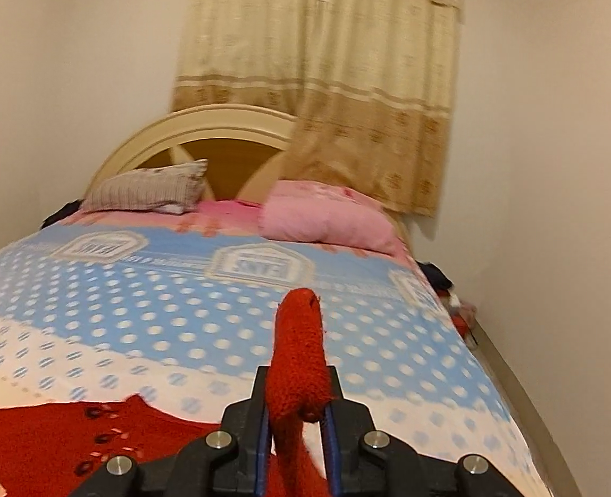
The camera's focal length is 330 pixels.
depth reading for the bed seen at (x=182, y=308) ... 0.7 m
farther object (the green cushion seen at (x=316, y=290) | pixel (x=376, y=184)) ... not found
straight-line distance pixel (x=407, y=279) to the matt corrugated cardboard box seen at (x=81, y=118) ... not visible
